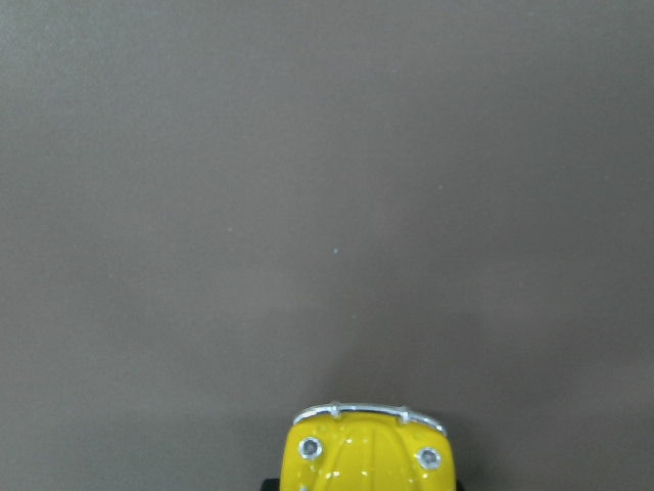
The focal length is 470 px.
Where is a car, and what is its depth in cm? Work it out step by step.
Location: (343, 447)
Edge pixels: (285, 446), (450, 446)
Size in the image = 450 - 285 = 165 px
Actual size ≈ 4.5 cm
Depth = focal length · actual size / size in the image = 470 · 4.5 / 165 = 12.8 cm
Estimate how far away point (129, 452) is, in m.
0.167
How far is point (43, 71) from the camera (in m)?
0.155
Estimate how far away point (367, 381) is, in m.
0.160
